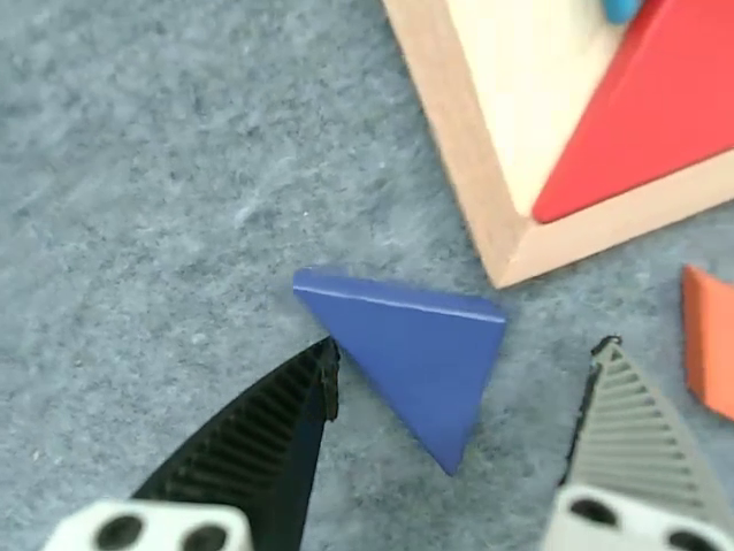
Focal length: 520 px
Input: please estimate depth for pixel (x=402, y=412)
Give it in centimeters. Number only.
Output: 12.2
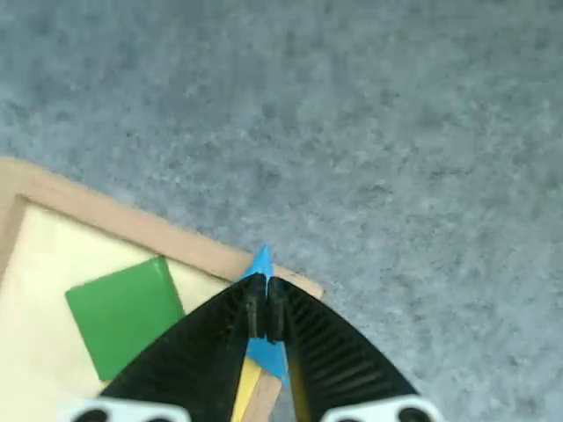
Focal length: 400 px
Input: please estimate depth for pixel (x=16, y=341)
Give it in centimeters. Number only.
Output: 15.0
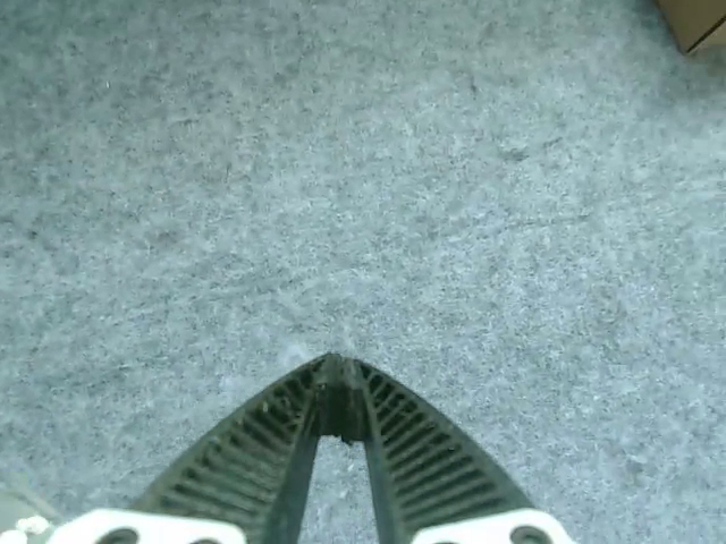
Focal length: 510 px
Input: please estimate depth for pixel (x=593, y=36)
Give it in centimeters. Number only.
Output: 26.8
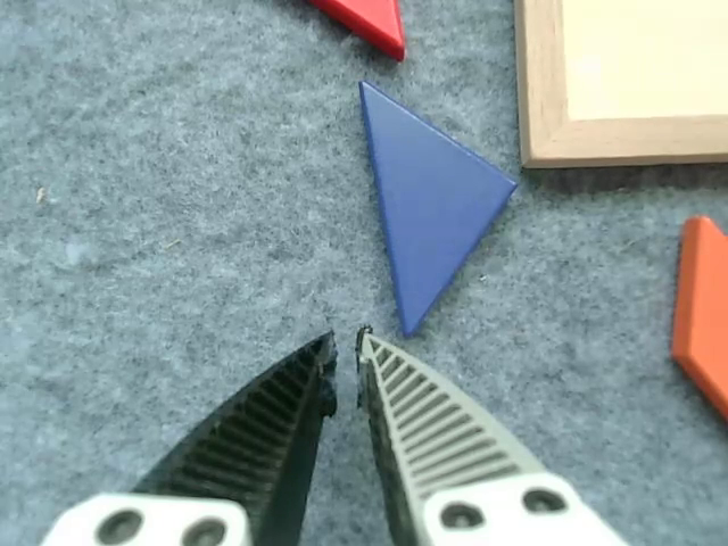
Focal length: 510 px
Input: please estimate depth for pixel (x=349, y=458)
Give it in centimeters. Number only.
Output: 13.2
